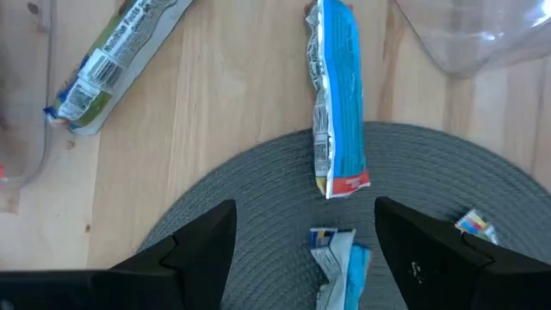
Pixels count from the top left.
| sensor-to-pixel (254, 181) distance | 19.6 cm |
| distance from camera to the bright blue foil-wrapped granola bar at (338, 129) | 17.0 cm |
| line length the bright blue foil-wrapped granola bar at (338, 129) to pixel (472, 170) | 11.1 cm |
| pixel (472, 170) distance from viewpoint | 20.0 cm |
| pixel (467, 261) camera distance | 6.0 cm |
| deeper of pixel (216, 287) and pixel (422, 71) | pixel (422, 71) |
